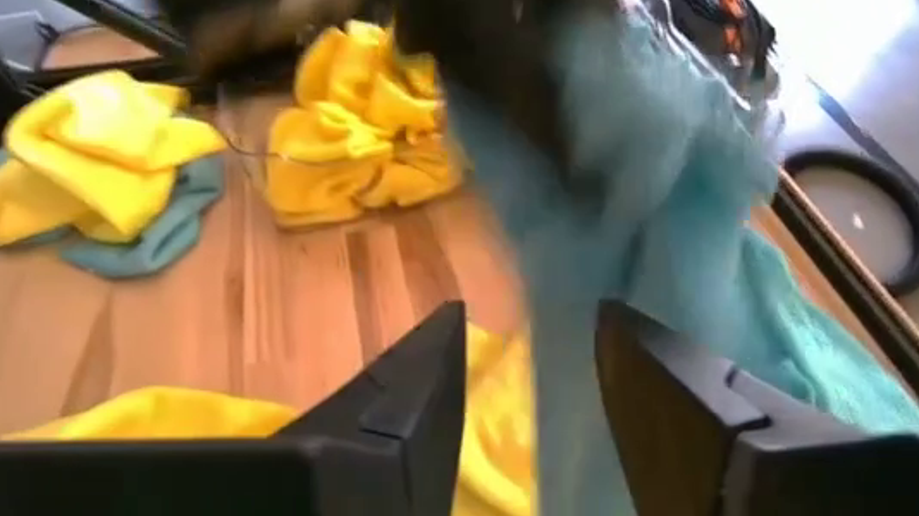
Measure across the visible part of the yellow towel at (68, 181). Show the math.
Real span ≈ 19.4 cm
Opposite edges: (8, 243), (164, 86)
Span in pixels = sqrt((164 - 8)^2 + (243 - 86)^2) = 221 px
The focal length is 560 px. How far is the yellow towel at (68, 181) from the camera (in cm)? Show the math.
Depth = focal length * real span / span in pixels = 560 * 19.4 / 221 = 49.2 cm
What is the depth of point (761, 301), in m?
0.466
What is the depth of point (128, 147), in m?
0.468
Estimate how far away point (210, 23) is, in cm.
11.8
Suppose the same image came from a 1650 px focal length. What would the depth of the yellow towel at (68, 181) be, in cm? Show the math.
Depth = focal length * real span / span in pixels = 1650 * 19.4 / 221 = 144.8 cm
